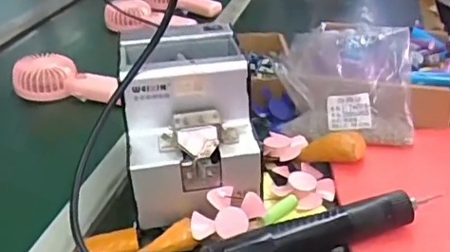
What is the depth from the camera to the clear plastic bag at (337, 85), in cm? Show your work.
Opposite edges: (275, 68), (411, 68)
Actual span across the line of sight ~ 16.2 cm
Span in the image = 411 - 275 = 136 px
Focal length ~ 540 px
Depth = focal length * actual span / span in the image = 540 * 16.2 / 136 = 64.3 cm
